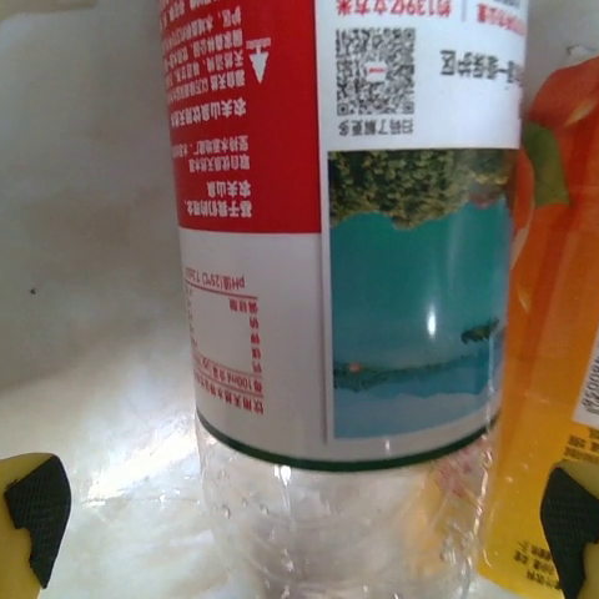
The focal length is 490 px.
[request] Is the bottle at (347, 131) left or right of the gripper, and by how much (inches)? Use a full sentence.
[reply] The lateral offset of the bottle at (347, 131) from the gripper fingertips is 0.2 in to the right.
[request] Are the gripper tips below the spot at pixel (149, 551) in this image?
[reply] No.
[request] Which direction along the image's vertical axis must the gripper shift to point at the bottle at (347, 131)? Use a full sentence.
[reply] In the camera picture, the jaws need to travel toward the bottle at (347, 131) by going up.
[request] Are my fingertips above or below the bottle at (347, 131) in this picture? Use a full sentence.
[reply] The fingertips appear below the bottle at (347, 131) in the picture.
